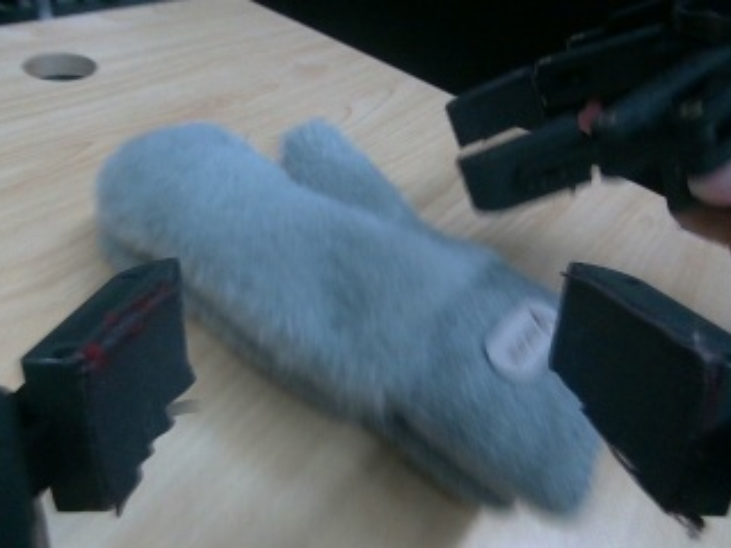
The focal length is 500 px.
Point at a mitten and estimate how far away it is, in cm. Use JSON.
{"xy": [343, 309], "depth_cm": 17.1}
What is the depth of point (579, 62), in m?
0.206
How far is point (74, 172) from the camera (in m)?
0.283
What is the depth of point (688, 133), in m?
0.146
